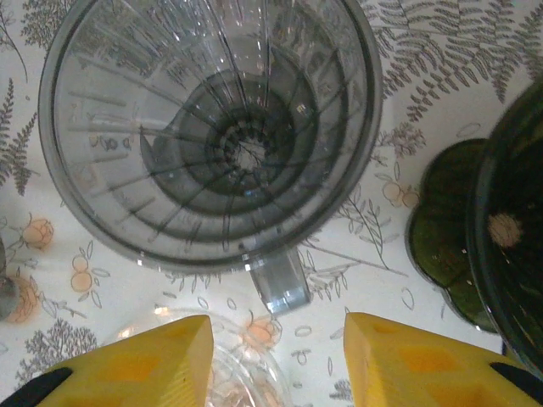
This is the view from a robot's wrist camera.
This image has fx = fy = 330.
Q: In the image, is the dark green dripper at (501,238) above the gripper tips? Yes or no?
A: Yes.
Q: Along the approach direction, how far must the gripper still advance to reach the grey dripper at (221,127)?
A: 0.095 metres from the fingertips.
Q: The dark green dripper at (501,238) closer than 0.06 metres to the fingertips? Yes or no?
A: No.
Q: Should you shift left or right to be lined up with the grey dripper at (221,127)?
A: From what I can see, left.
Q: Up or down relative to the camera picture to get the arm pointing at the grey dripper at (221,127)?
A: The answer is up.
